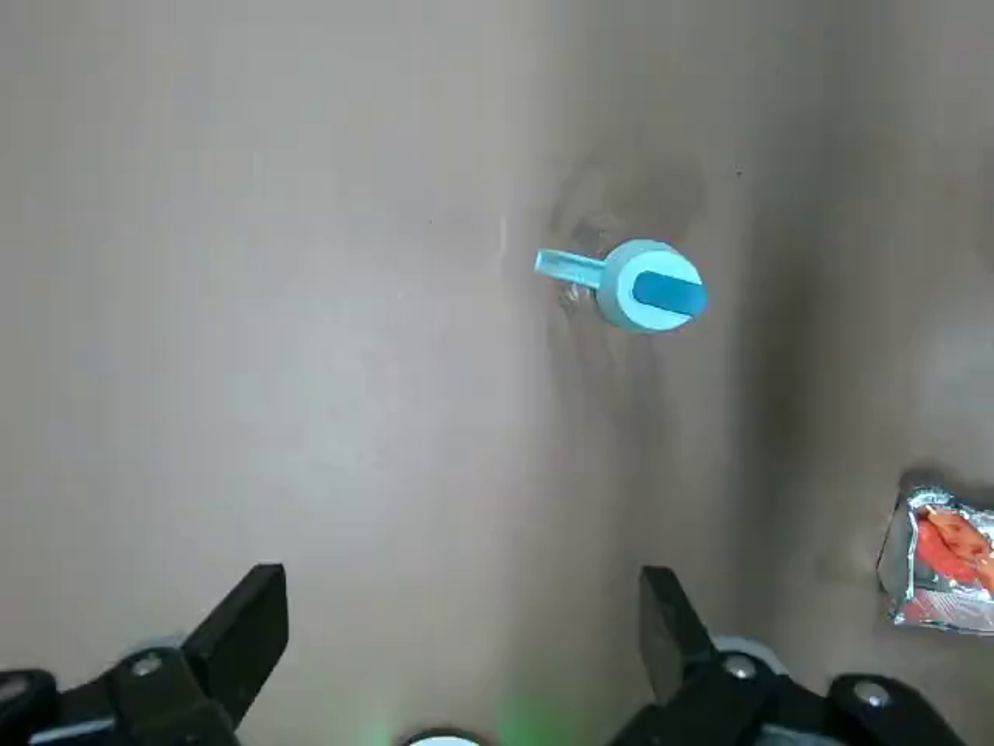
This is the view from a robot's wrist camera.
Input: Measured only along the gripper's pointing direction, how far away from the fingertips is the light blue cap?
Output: 26.0 centimetres.
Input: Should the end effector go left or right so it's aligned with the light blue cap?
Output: Right.
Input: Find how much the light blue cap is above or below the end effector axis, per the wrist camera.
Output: 8.2 centimetres up.
